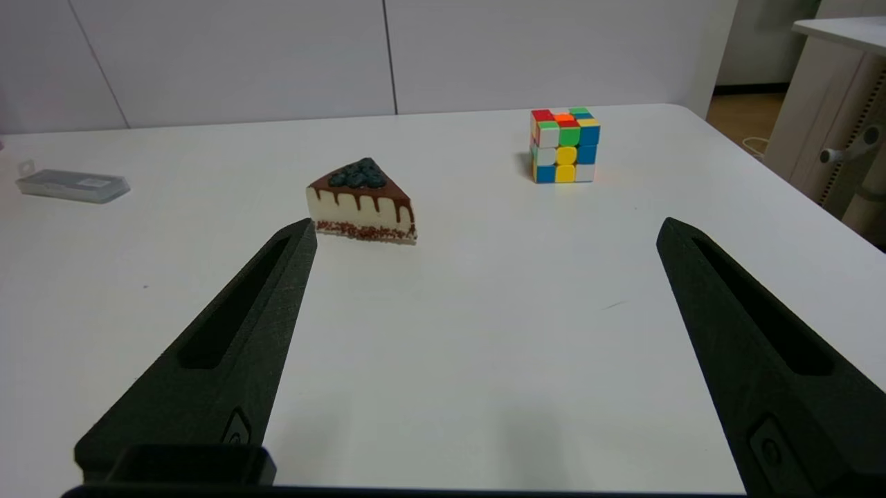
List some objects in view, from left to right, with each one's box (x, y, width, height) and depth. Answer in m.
- clear plastic box: [16, 169, 113, 34]; 0.459 m
- chocolate cake slice: [307, 158, 110, 86]; 0.358 m
- colorful rubik's cube: [531, 107, 69, 76]; 0.419 m

